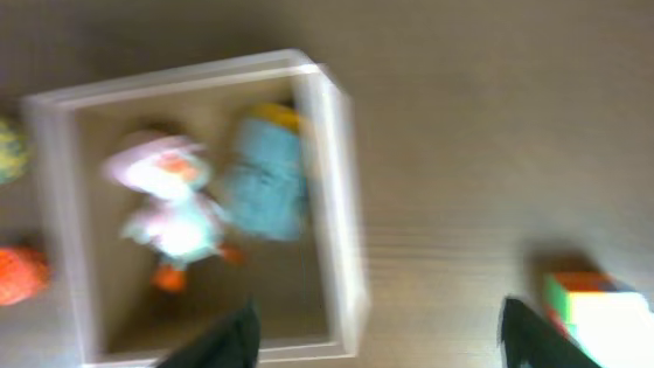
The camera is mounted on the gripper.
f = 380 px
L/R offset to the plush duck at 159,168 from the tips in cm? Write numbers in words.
Left by seventeen centimetres
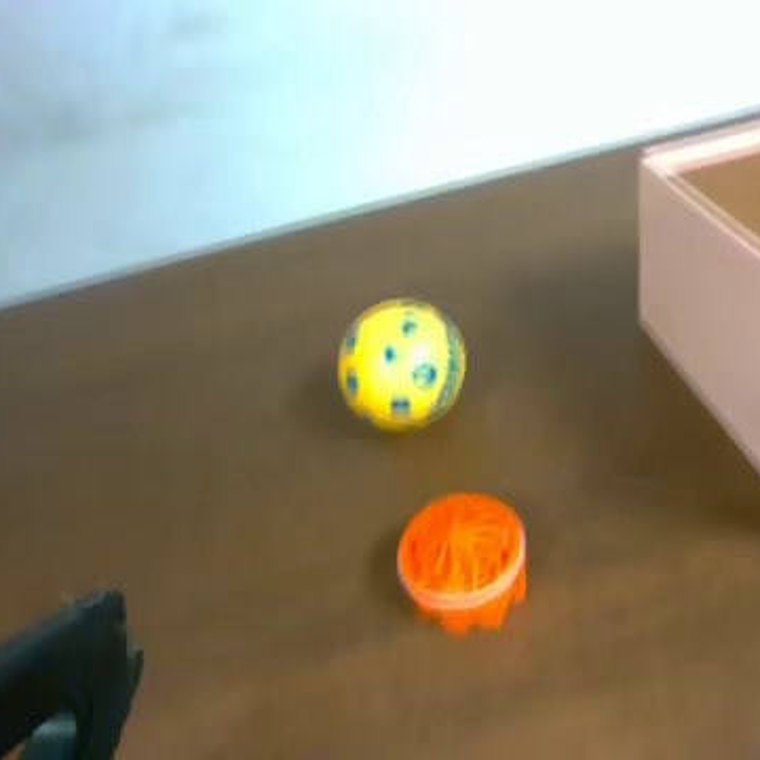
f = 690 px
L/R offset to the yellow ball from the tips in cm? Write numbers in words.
Left by three centimetres
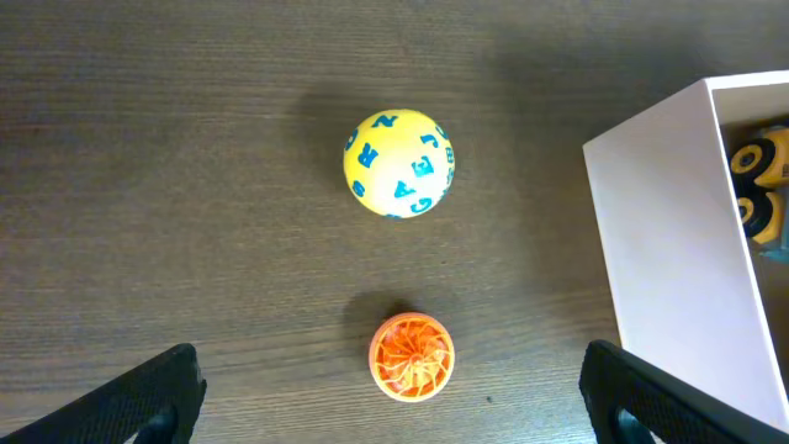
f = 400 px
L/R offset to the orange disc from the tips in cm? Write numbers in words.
Right by one centimetre
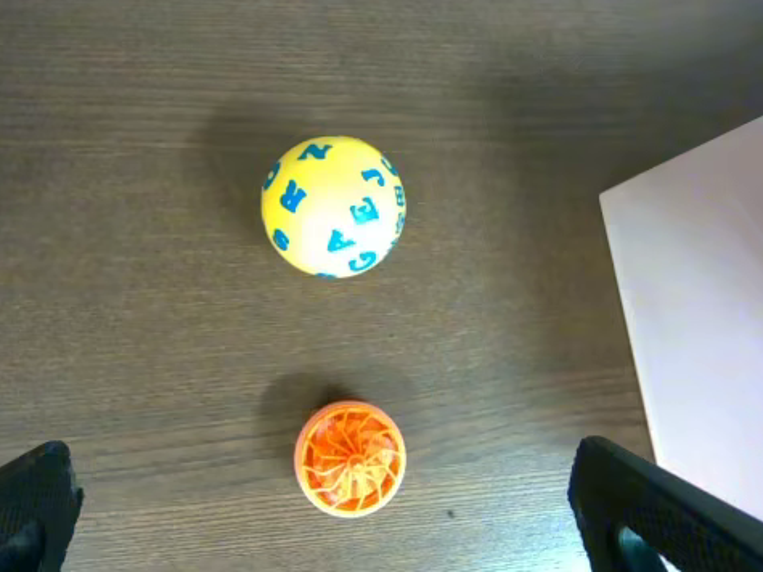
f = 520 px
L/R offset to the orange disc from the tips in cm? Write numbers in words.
Right by one centimetre
